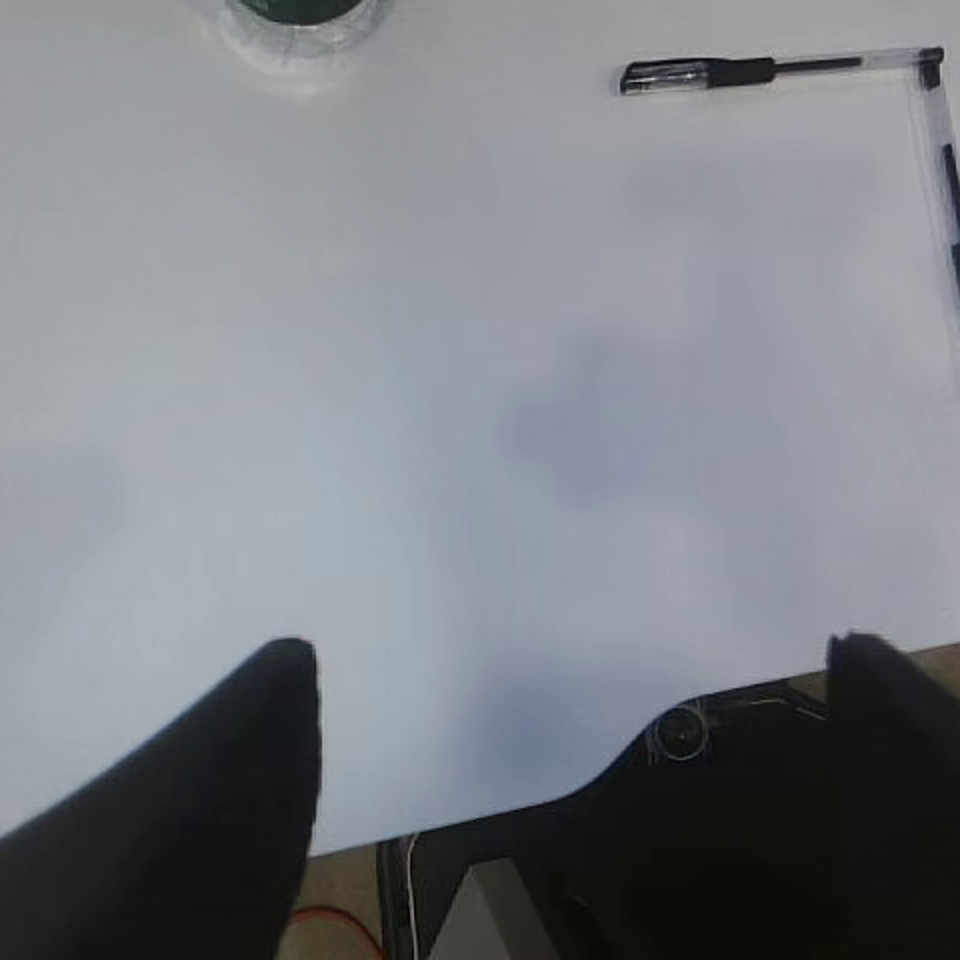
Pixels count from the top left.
To line the hand up with the pen near (691, 71), how far left or right, and how far up or down (millimetres)? Format: JSON Use signs: + is right and down.
=> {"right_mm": 51, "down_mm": -71}
What forward advance puts the fingertips level with the pen near (691, 71) (millimetres)? Format: JSON
=> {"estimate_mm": 338}
